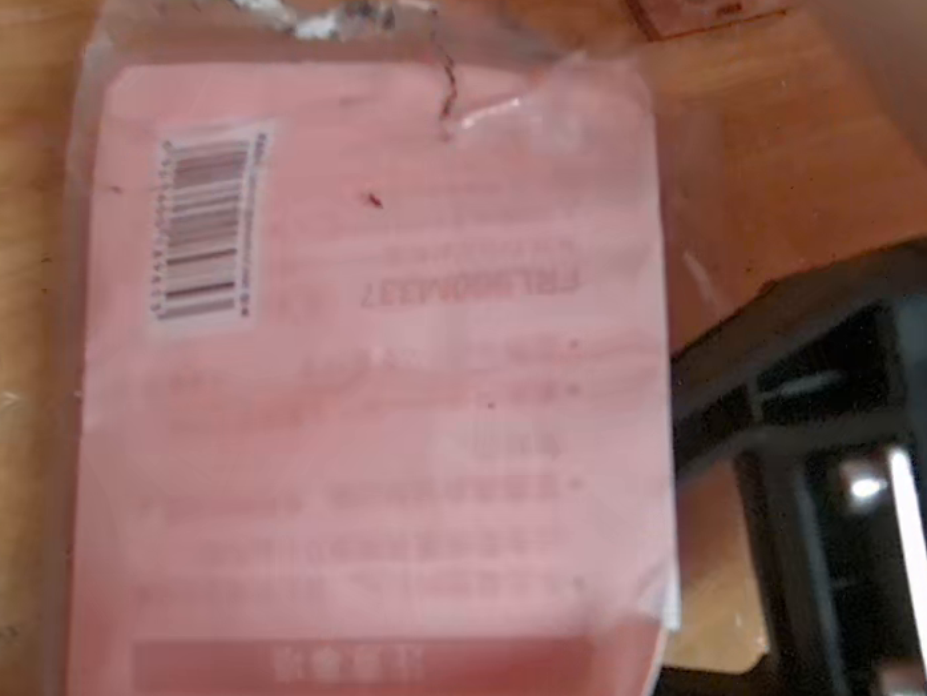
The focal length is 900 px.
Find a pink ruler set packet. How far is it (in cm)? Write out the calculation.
Pixel: (375, 576)
Endpoints: (63, 631), (661, 650)
Span in pixels = sqrt((661 - 63)**2 + (650 - 631)**2) = 598 px
Real span ~ 8.1 cm
Distance = focal length * real span / span in pixels = 900 * 8.1 / 598 = 12.2 cm
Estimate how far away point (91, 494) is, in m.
0.128
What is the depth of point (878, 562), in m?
0.110
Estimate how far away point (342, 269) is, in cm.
12.7
